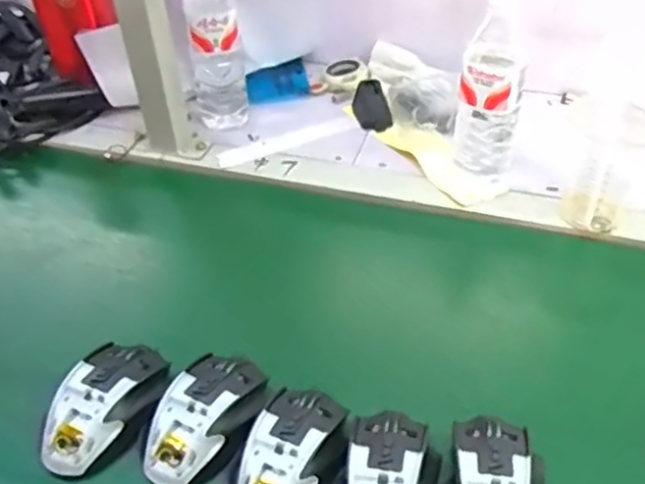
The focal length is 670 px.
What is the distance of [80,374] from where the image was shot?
55.6cm

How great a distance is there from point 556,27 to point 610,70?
0.097 meters

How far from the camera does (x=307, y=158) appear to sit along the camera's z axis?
82.2cm

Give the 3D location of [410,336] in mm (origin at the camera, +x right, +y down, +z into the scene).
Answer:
(109, 115, 814)

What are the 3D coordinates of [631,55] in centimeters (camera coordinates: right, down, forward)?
(40.5, -24.3, 85.4)

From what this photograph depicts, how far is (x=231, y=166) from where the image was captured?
2.695ft

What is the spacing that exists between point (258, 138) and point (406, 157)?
0.626 feet

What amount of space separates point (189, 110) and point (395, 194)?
1.003 feet

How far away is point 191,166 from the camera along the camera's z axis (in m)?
0.830

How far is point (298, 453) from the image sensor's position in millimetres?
494

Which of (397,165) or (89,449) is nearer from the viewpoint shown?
(89,449)

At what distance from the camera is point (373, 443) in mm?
497

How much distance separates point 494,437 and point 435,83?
484mm

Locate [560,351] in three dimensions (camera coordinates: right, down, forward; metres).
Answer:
(0.272, 0.125, 0.750)

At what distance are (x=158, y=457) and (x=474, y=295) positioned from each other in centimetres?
42.4

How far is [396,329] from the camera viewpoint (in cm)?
81.6

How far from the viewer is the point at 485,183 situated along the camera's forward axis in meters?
0.737

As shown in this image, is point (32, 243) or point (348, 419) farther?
point (32, 243)

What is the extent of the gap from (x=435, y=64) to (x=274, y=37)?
22.7 cm

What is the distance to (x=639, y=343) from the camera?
2.301 feet

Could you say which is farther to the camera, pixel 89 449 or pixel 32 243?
pixel 32 243
